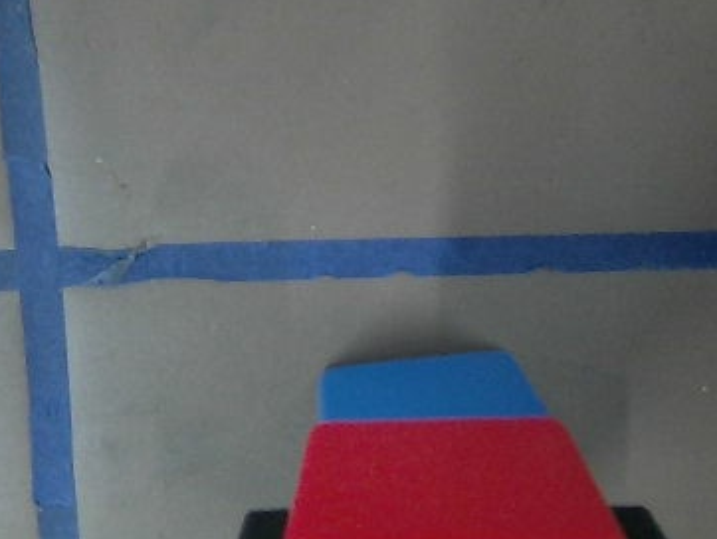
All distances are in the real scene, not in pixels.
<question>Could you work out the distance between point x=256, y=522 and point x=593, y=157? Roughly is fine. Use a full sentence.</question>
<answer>As the crow flies, point x=256, y=522 to point x=593, y=157 is 12 centimeters.</answer>
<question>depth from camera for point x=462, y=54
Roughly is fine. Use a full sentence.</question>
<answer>The distance from the camera to point x=462, y=54 comes out to 21 centimeters.</answer>
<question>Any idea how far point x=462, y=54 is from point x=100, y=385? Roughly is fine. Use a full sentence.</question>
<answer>Between point x=462, y=54 and point x=100, y=385, the distance is 12 centimeters.</answer>
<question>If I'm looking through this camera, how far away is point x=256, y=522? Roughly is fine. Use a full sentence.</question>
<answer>Relative to the camera, point x=256, y=522 sits at a depth of 15 centimeters.</answer>
